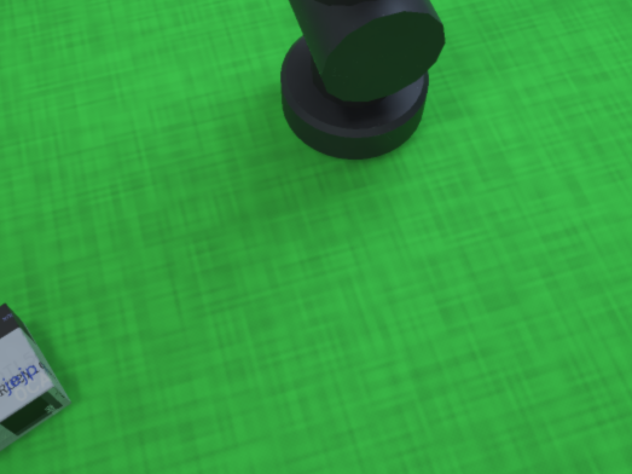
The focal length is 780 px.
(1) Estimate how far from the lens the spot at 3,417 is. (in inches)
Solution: The spot at 3,417 sits about 16.6 inches away.
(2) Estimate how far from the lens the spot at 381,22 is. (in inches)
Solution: The spot at 381,22 sits about 16.7 inches away.
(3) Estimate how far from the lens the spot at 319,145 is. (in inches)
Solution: The spot at 319,145 sits about 20.8 inches away.
